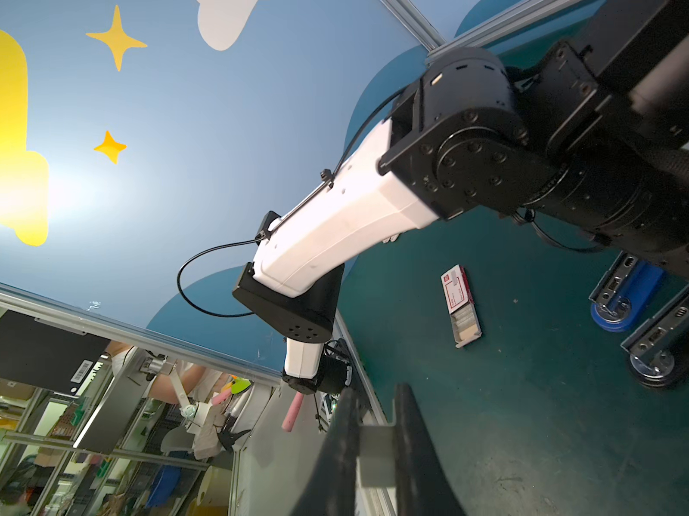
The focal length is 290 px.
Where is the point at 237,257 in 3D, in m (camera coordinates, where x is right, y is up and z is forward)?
(-0.286, 0.006, 0.816)

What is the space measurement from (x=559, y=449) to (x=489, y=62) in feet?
1.060

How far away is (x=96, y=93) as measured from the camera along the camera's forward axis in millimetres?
640

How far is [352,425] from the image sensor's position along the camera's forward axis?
7.8 cm

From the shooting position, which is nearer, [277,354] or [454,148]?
[454,148]

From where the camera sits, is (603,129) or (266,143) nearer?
(603,129)

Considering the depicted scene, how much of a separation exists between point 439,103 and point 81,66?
32.11 inches

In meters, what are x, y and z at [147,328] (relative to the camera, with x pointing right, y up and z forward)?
(-0.506, -0.167, 0.817)

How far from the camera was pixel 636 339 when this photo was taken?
9.24 inches

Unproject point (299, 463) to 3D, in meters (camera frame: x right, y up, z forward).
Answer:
(-0.092, -0.404, 0.656)

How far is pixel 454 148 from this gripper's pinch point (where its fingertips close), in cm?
11.6

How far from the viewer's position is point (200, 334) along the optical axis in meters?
0.857

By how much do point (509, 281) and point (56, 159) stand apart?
35.95 inches

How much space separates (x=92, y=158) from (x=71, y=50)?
198 mm

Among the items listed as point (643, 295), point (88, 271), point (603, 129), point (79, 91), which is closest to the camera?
point (603, 129)

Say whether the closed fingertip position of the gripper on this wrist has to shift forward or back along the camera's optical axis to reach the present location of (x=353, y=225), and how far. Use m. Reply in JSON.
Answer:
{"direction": "forward", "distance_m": 0.111}

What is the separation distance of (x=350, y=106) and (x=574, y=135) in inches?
28.33

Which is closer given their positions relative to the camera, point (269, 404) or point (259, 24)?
point (259, 24)

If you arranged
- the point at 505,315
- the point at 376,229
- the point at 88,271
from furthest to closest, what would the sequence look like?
the point at 88,271, the point at 505,315, the point at 376,229

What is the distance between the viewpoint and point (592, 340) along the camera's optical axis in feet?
0.911

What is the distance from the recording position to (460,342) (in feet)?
1.329

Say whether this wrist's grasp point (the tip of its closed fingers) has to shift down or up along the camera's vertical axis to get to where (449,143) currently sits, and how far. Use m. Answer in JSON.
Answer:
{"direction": "up", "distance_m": 0.098}

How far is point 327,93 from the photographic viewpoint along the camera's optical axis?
2.426 feet

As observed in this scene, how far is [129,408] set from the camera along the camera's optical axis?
0.991 metres

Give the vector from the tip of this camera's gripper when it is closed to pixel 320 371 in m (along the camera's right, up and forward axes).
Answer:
(-0.049, -0.153, 0.467)

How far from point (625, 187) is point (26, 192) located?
0.984 meters

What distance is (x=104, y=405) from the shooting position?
92.7cm
